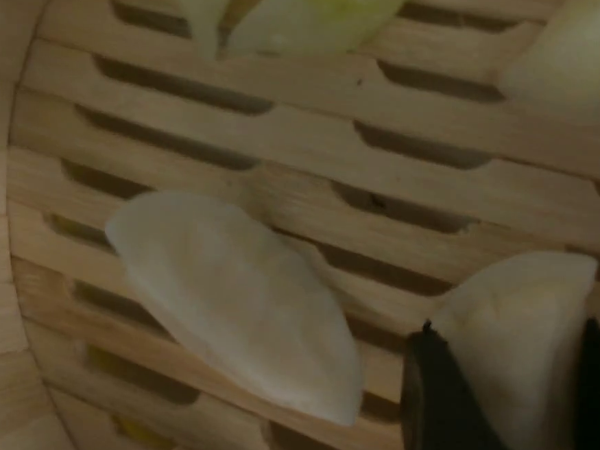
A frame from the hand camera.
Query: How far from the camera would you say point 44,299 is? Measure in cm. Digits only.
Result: 16.5
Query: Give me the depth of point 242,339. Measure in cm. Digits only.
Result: 13.6
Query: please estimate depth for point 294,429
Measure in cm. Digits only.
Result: 14.4
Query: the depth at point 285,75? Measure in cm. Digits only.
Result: 14.7
